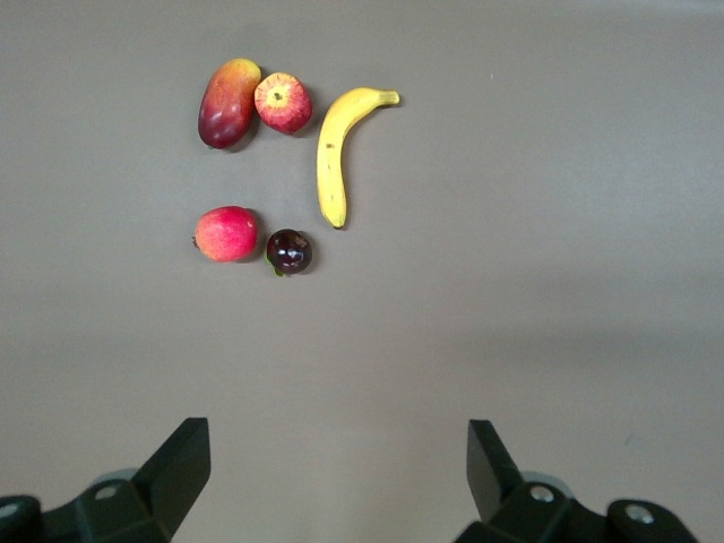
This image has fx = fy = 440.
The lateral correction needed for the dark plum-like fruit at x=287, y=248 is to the left.
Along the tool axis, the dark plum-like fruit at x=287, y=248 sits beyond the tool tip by 0.410 m.
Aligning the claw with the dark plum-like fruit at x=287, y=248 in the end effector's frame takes 0.091 m to the left and 0.063 m up.
